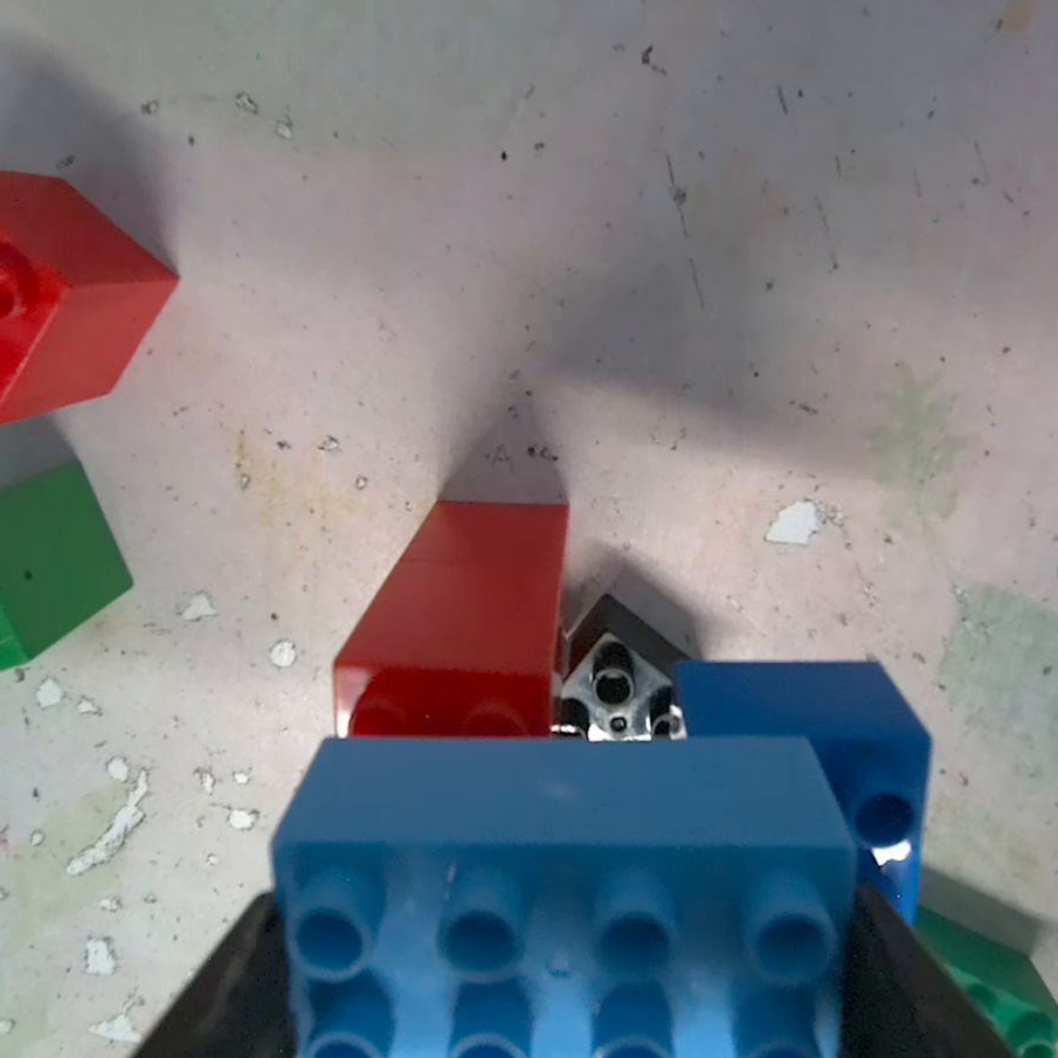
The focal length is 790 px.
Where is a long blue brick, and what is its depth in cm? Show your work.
Position in the image: (554, 907)
Edges: (288, 922), (846, 922)
Apparent size = 846 - 288 = 558 px
True size ≈ 5.3 cm
Distance = focal length · true size / apparent size = 790 · 5.3 / 558 = 7.5 cm
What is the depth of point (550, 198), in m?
0.175
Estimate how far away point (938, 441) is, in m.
0.181
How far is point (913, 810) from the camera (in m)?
0.098
